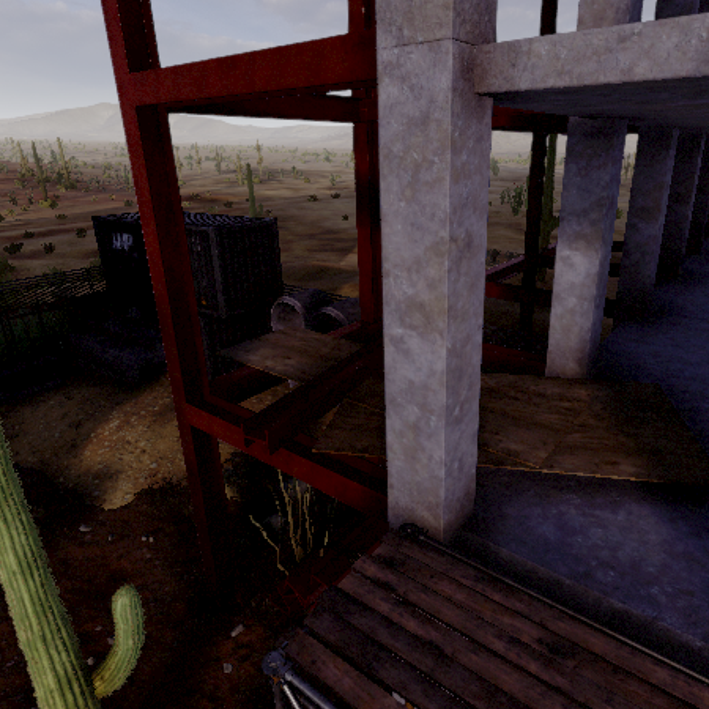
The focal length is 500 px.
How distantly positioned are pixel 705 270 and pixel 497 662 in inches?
574

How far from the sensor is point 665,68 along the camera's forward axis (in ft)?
8.40

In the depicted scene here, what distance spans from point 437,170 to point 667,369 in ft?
20.8

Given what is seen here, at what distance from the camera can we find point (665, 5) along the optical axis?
8091 mm

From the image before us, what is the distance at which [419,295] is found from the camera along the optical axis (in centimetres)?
381

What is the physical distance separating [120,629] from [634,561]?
200 inches

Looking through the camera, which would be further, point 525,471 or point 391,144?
point 525,471

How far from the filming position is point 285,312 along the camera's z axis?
16029 mm

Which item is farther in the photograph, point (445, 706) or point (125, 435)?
point (125, 435)

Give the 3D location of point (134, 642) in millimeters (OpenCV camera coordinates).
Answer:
(-2242, 2972, 5679)

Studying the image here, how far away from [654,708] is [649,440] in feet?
10.7

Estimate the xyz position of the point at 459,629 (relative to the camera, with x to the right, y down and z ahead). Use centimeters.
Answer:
(74, 187, 349)

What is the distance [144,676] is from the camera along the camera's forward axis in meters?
7.93

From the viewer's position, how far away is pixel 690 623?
3623 mm

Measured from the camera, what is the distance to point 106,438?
13550 mm

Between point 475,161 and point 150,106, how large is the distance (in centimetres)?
433

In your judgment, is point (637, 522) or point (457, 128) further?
point (637, 522)

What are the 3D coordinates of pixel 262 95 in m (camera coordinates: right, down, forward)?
(-0.87, -2.53, 4.90)

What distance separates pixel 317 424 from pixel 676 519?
1000cm

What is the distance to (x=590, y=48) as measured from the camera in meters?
2.77

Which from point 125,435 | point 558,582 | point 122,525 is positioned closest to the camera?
point 558,582

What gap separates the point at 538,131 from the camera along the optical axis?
14003 millimetres

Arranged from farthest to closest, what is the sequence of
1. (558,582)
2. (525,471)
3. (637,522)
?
(525,471) → (637,522) → (558,582)
